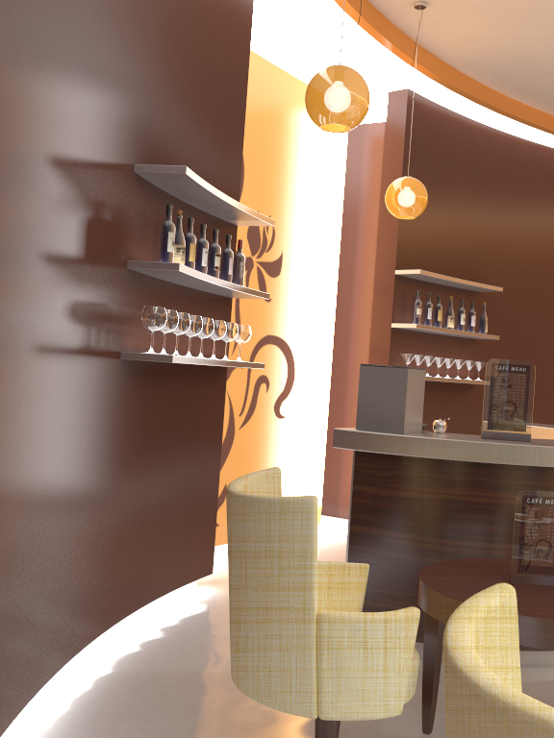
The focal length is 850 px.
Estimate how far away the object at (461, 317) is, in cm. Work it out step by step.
Edges: (463, 299), (461, 330)
True span ~ 28.1 cm
Span in pixels = sqrt((463 - 461)**2 + (330 - 299)**2) = 31 px
Depth = focal length * true span / span in pixels = 850 * 28.1 / 31 = 770.5 cm
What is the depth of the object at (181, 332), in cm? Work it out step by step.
Edges: (186, 312), (174, 355)
True span ~ 22.7 cm
Span in pixels = sqrt((186 - 174)**2 + (355 - 312)**2) = 45 px
Depth = focal length * true span / span in pixels = 850 * 22.7 / 45 = 428.8 cm
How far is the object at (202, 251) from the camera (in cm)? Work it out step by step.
Edges: (204, 223), (201, 272)
True span ~ 26.0 cm
Span in pixels = sqrt((204 - 201)**2 + (272 - 223)**2) = 49 px
Depth = focal length * true span / span in pixels = 850 * 26.0 / 49 = 451.0 cm
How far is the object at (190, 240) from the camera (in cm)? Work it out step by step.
Edges: (191, 217), (190, 268)
True span ~ 26.0 cm
Span in pixels = sqrt((191 - 190)**2 + (268 - 217)**2) = 51 px
Depth = focal length * true span / span in pixels = 850 * 26.0 / 51 = 433.3 cm
